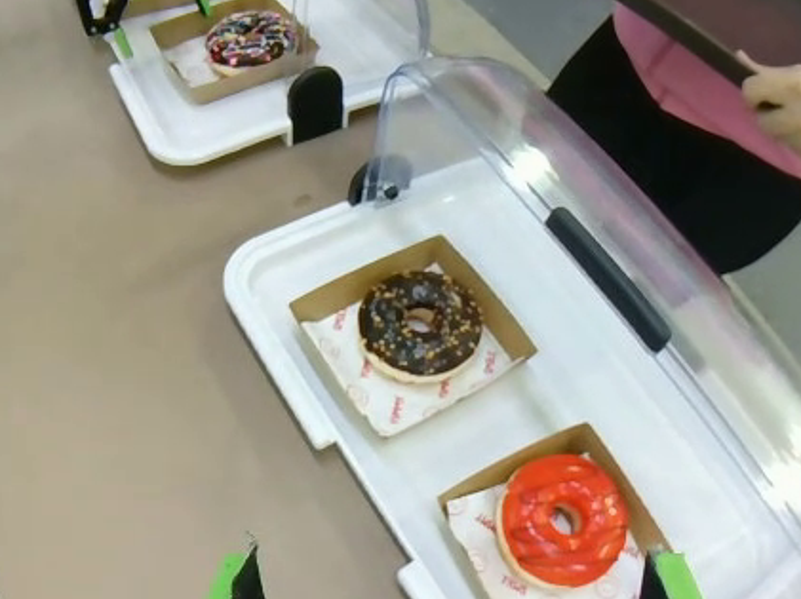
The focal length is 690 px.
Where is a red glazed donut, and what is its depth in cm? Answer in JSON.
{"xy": [548, 487], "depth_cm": 45.6}
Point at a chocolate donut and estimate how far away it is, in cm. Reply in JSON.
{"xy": [419, 316], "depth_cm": 51.1}
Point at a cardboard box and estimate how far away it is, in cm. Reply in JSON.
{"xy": [579, 440], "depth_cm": 48.8}
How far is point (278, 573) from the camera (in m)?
0.44
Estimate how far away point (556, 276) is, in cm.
58.6
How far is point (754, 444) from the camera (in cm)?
33.1
